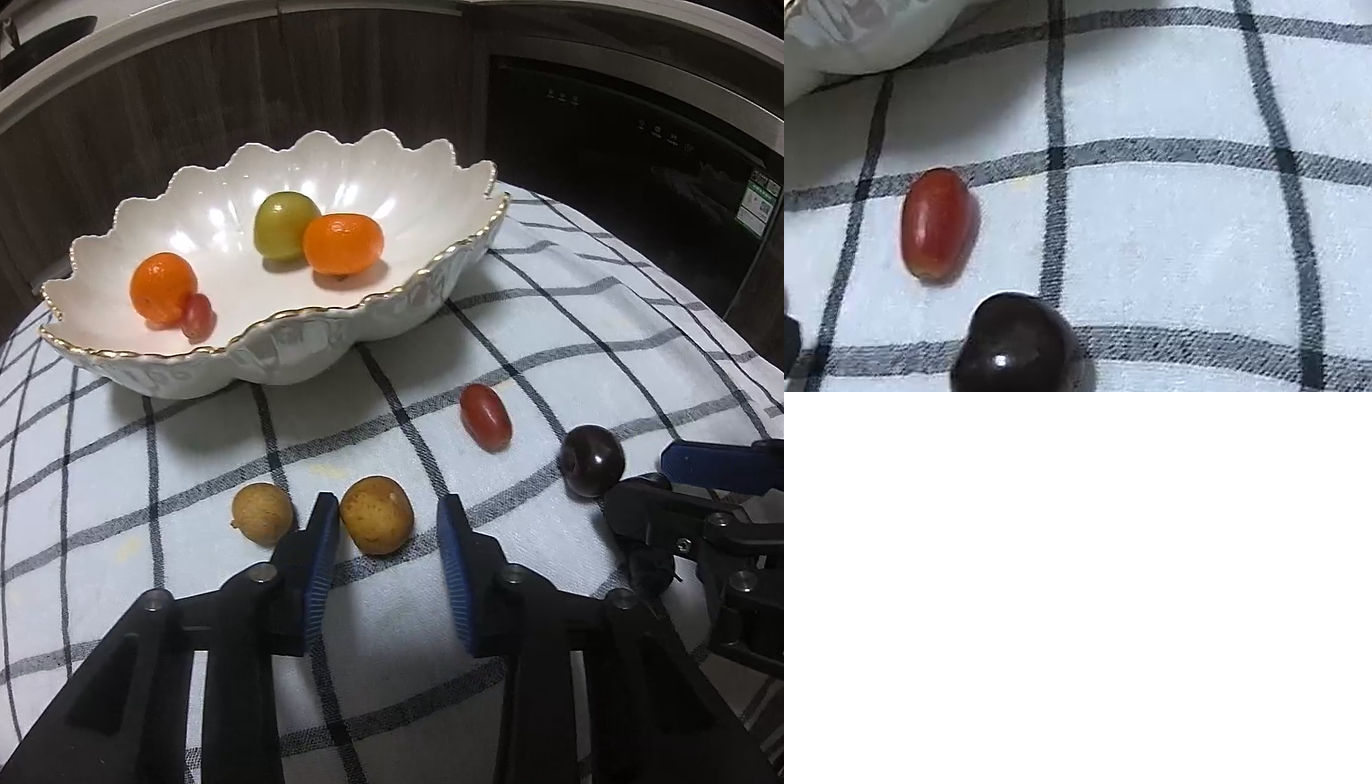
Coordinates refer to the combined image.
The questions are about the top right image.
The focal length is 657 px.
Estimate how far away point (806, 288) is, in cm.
17.2
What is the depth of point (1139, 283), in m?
0.151
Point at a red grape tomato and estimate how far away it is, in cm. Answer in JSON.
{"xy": [938, 224], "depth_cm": 15.8}
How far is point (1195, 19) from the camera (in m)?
0.188
